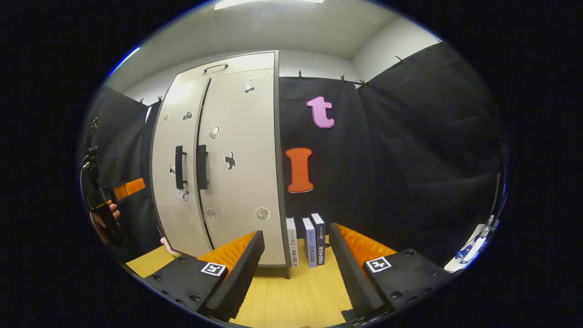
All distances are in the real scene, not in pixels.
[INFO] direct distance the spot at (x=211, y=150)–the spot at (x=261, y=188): 20.2 centimeters
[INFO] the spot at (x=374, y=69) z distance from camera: 124.8 centimeters
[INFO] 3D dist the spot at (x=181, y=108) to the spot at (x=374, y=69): 212.4 centimeters
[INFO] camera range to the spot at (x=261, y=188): 39.5 centimeters
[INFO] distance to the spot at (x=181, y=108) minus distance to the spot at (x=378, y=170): -51.7 centimeters
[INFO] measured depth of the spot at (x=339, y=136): 95.0 centimeters
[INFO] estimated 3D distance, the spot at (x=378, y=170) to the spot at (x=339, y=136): 39.4 centimeters
